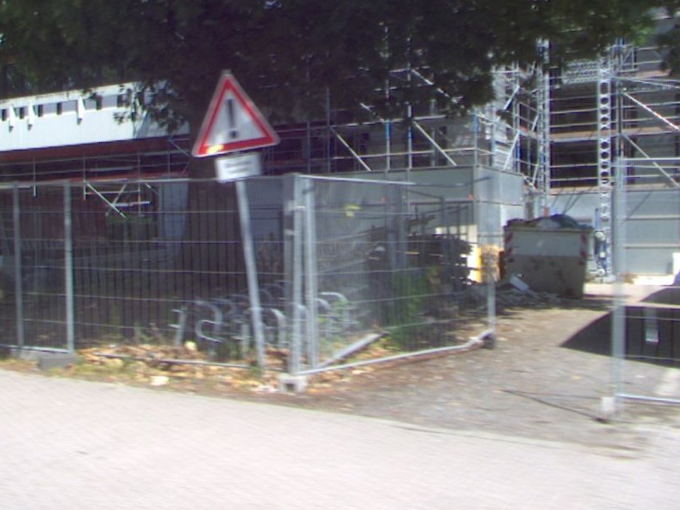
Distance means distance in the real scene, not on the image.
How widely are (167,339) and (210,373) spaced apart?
1510mm

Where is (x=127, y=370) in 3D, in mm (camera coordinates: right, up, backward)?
(-2206, -1149, -8574)

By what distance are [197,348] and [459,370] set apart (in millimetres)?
2860

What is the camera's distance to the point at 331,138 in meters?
29.5

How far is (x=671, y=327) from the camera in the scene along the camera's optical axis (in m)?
13.2

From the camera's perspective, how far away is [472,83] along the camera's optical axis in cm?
1897

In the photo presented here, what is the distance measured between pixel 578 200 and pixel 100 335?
2528 centimetres

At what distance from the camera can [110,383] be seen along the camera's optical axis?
7.97 meters

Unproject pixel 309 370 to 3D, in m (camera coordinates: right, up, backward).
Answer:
(-0.31, -1.08, -8.26)

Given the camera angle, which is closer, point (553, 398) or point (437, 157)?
point (553, 398)

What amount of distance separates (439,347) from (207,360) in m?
3.05

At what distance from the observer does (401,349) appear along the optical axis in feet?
33.5

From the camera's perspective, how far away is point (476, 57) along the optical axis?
15183mm

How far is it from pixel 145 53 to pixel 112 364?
12.4 feet

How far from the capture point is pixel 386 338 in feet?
34.8

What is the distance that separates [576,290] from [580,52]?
16.3ft

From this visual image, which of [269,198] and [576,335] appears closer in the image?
[576,335]

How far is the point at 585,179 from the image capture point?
1594 inches

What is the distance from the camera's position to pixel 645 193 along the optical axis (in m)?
31.8

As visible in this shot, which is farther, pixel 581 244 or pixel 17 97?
pixel 17 97

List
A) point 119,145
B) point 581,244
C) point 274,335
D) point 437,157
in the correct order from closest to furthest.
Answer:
point 274,335, point 581,244, point 437,157, point 119,145

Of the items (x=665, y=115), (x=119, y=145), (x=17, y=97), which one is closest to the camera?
(x=665, y=115)

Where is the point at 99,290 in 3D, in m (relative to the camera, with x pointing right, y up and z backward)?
(-5.50, -0.78, -18.77)
